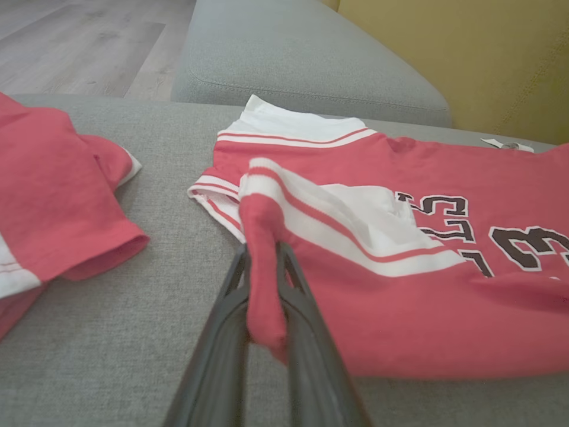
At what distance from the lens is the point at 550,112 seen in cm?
55.2

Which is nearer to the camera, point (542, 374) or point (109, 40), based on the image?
point (542, 374)

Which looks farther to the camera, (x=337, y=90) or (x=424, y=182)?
(x=337, y=90)

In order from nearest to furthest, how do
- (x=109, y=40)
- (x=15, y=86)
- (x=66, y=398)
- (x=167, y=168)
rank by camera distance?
(x=66, y=398) < (x=167, y=168) < (x=15, y=86) < (x=109, y=40)

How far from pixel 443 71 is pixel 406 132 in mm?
467

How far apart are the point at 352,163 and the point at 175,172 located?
147 mm

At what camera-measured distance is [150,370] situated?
120mm

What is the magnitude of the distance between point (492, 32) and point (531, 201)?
0.500 meters

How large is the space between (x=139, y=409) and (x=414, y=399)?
0.123 metres

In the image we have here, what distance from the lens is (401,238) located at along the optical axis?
178 millimetres

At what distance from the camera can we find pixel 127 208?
18.2 centimetres

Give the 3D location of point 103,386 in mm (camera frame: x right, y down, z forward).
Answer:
(-77, 74, 112)

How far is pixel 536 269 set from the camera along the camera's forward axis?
201mm

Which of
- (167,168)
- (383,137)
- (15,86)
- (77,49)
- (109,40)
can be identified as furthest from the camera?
(109,40)

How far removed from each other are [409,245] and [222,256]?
0.111m

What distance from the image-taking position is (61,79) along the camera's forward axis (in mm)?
1092

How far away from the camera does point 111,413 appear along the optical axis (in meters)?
0.107

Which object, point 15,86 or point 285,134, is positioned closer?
point 285,134

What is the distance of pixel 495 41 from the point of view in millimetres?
576

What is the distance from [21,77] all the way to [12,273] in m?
1.432

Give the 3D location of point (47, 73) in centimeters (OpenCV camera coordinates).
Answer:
(-97.6, -58.2, 111.2)

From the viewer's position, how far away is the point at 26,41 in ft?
4.337

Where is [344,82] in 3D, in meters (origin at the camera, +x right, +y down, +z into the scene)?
(0.109, -0.239, 0.544)
